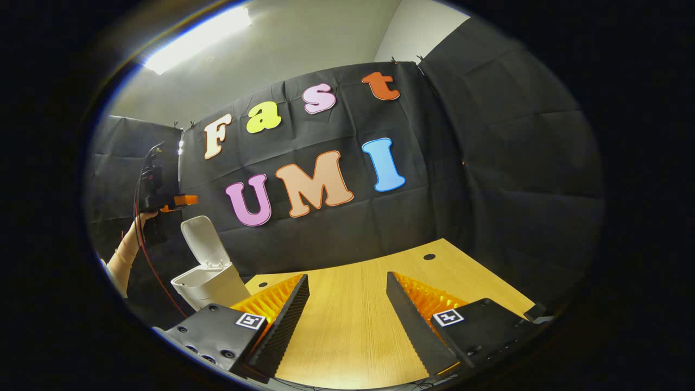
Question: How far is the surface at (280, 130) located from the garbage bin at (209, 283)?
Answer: Best guess: 92.4 cm.

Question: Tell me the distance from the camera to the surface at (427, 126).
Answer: The depth is 85.9 cm.

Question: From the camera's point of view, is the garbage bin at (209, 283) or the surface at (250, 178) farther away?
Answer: the surface at (250, 178)

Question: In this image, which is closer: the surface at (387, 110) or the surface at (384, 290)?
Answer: The surface at (384, 290) is closer.

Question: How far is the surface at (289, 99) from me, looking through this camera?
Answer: Looks like 86.4 cm.

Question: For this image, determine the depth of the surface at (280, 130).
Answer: That's 88.1 cm.

